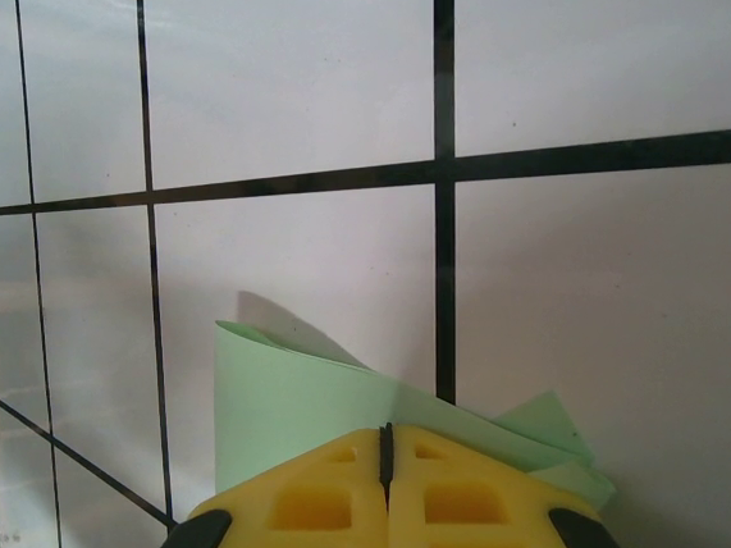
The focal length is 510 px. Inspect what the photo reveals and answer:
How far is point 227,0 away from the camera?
4.60 inches

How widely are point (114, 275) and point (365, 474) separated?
0.129 m

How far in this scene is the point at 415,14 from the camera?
0.277 feet

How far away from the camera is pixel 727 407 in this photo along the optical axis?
0.061m

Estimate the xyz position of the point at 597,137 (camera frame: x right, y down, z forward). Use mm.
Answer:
(32, -19, 68)

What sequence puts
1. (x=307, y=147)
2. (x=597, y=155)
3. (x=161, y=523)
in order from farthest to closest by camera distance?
(x=161, y=523), (x=307, y=147), (x=597, y=155)

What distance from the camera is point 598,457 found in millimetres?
72

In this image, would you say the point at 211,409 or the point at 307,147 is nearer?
the point at 307,147

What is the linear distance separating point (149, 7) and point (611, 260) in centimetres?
13.8

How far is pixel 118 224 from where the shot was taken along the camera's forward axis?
163 millimetres

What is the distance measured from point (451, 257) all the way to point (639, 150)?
32mm

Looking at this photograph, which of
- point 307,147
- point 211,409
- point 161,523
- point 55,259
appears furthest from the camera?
point 55,259

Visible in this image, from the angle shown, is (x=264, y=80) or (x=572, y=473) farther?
(x=264, y=80)

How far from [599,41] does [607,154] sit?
1.5 cm

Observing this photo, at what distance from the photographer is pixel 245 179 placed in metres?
0.118

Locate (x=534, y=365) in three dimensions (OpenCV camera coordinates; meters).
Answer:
(0.026, 0.014, 0.077)

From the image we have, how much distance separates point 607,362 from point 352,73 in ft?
0.218

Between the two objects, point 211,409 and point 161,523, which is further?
point 161,523

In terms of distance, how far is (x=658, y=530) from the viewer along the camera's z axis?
67 millimetres

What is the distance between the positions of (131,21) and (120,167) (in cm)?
4.3

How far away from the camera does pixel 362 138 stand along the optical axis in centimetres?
9.4

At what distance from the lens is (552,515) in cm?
6.1

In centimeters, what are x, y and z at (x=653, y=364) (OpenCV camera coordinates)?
(3.8, 1.2, 6.6)
